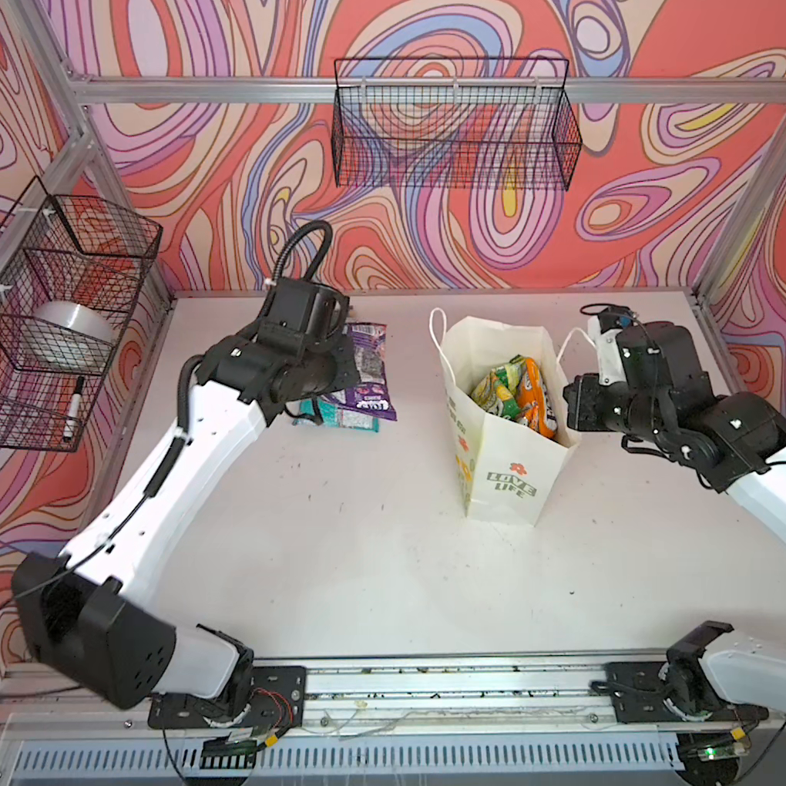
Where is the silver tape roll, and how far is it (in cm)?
(77, 323), 74.9 cm
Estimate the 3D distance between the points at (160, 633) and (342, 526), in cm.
49.1
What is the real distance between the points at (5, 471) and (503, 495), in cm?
70.6
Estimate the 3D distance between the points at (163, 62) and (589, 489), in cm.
98.0
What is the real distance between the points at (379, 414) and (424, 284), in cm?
55.7
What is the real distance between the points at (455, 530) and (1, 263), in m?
0.75
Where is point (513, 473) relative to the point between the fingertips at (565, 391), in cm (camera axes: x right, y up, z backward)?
-6.2, -11.9, -4.5
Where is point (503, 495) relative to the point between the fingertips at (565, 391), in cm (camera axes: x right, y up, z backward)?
-7.0, -16.0, -8.4
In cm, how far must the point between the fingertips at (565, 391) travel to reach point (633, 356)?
20.6
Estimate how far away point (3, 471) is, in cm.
77.9
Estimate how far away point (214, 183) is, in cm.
106.9
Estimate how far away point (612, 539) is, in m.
0.90
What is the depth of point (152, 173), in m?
1.05
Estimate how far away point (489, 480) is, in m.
0.83
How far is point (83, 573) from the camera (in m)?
0.41
